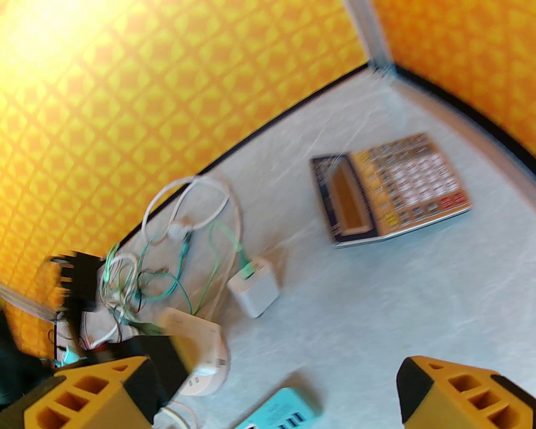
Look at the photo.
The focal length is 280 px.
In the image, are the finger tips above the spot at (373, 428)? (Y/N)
Y.
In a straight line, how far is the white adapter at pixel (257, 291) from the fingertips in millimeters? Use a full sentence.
Right now, the white adapter at pixel (257, 291) is 218 millimetres from the gripper tips.
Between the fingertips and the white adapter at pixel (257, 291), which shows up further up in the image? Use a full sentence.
In the image, the white adapter at pixel (257, 291) appears further up.
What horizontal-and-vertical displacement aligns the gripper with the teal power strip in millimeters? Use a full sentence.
Depth aside, aligning with the teal power strip needs a move of 14 millimetres right and 184 millimetres down.
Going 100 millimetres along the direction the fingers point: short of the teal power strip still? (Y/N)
N.
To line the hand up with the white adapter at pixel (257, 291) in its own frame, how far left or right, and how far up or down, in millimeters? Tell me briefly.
Shift 17 millimetres left and 115 millimetres down.
